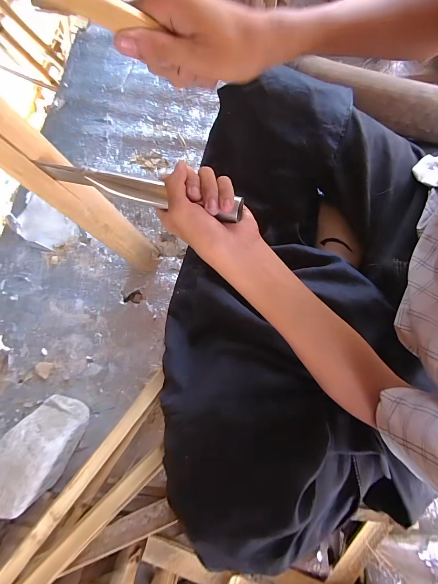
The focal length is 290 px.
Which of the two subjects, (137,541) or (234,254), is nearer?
(234,254)

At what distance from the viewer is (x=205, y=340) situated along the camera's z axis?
0.530 metres

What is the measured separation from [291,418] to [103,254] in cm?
51.6

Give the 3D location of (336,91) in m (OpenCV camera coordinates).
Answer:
(0.202, -0.347, 0.424)

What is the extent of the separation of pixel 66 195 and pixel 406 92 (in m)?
0.635

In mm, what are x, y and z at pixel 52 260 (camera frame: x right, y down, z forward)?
(-362, -87, 704)

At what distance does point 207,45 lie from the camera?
0.682 ft

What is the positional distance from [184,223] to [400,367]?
34.0 centimetres

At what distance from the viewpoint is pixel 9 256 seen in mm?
717

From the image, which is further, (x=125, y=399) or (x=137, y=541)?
(x=125, y=399)

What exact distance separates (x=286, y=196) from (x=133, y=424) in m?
0.478

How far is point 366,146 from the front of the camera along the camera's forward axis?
16.38 inches

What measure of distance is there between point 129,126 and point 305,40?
0.583 metres

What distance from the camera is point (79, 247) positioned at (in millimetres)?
692

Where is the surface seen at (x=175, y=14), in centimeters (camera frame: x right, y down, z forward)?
(-3.4, -21.7, 19.8)

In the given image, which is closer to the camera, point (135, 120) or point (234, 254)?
point (234, 254)

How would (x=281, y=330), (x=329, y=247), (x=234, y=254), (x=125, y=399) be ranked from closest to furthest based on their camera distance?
(x=234, y=254) → (x=281, y=330) → (x=329, y=247) → (x=125, y=399)

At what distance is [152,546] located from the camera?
1.742ft

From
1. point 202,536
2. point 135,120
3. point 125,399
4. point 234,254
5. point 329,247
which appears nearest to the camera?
point 234,254

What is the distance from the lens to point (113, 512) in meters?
0.535

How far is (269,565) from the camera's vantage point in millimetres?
351

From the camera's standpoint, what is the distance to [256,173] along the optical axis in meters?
0.488

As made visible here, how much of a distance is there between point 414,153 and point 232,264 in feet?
1.278
